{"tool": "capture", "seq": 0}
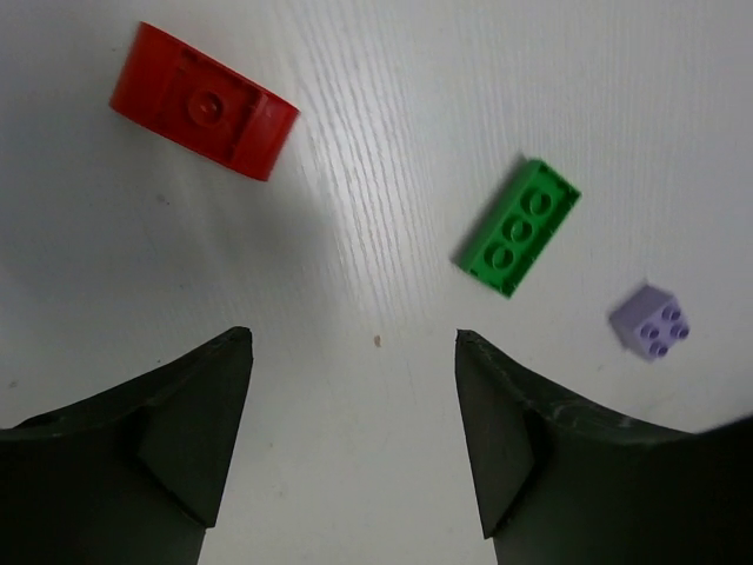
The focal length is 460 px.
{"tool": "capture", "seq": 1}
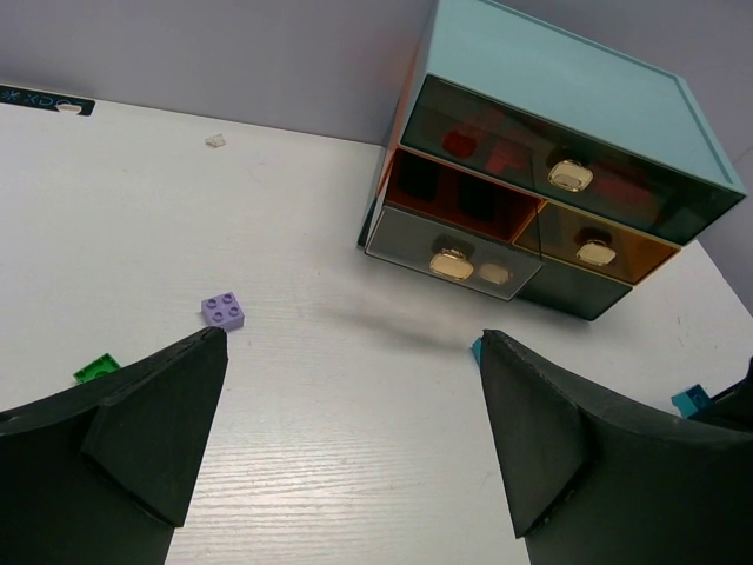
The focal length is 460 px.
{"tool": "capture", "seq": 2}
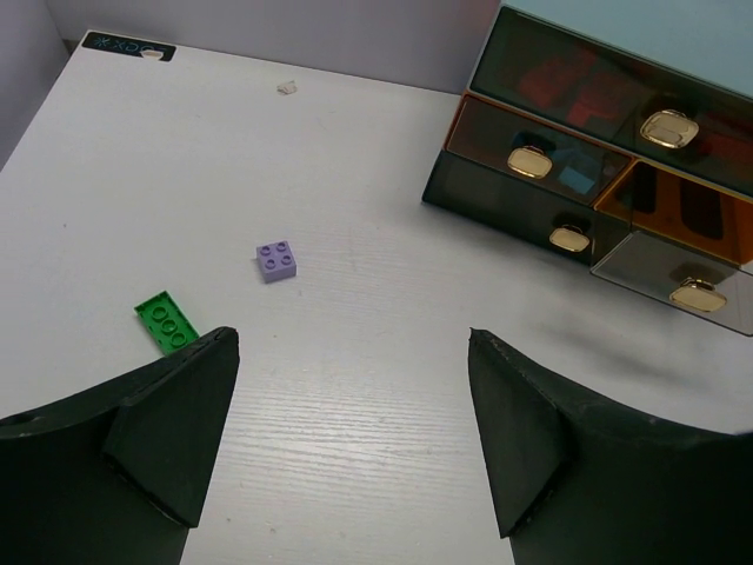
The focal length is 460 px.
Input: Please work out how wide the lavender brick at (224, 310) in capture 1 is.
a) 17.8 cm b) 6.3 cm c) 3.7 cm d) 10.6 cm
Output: c)
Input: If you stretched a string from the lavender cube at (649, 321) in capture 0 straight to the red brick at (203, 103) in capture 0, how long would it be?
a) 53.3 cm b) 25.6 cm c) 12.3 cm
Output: b)
